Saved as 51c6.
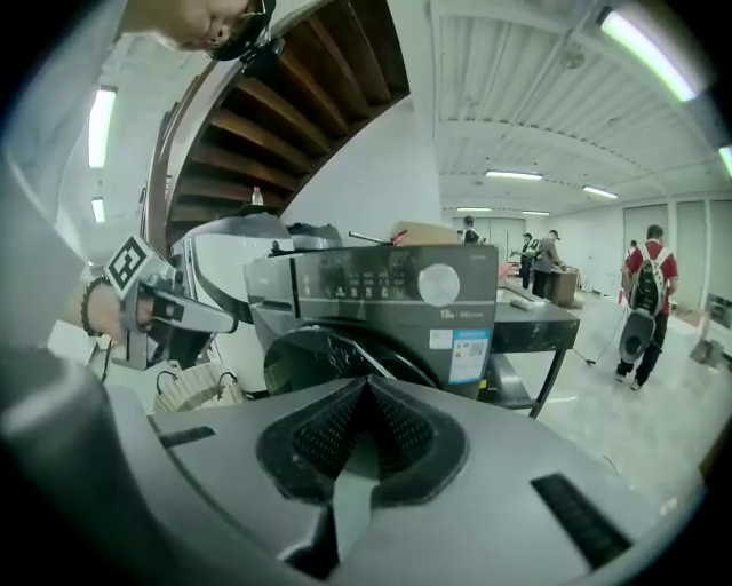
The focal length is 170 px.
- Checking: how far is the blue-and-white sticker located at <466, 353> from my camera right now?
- 277 mm.
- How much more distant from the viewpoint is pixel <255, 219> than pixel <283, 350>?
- 329 mm.
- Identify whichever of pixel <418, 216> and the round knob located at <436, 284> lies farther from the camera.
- Pixel <418, 216>.
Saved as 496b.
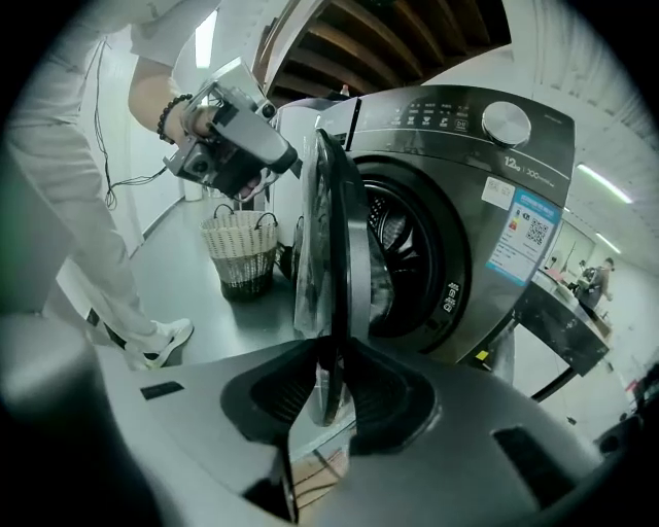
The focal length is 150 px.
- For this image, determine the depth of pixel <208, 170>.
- 142 mm.
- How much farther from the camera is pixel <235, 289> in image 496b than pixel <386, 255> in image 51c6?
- 474 mm.
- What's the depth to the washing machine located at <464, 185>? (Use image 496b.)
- 160 mm.
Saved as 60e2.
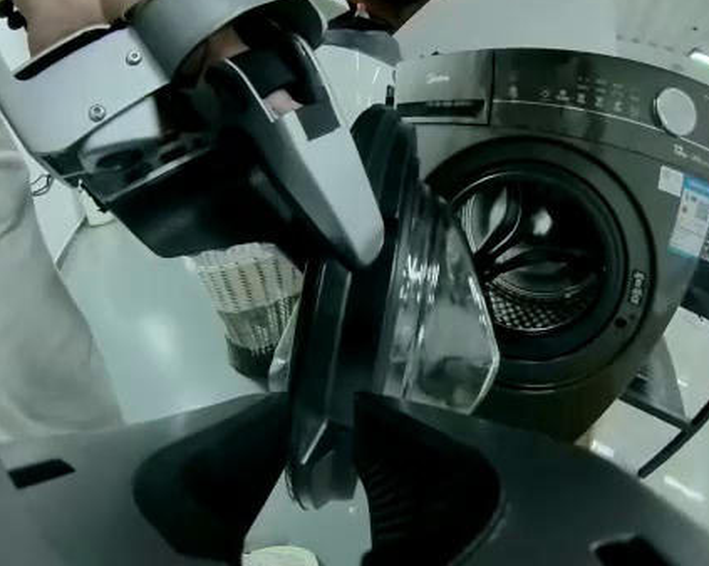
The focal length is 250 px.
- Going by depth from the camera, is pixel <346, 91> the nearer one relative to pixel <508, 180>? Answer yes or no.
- No.
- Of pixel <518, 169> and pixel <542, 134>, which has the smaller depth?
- Pixel <542, 134>.
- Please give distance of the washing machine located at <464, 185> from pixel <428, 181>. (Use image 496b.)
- 55 mm.
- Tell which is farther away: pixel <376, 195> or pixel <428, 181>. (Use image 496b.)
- Pixel <376, 195>.
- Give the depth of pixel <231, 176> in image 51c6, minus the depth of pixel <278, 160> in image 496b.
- 962 mm.
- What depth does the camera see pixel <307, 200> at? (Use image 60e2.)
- 106 mm.
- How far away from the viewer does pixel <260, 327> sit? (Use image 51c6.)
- 450 mm.
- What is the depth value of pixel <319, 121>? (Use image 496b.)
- 369 mm.
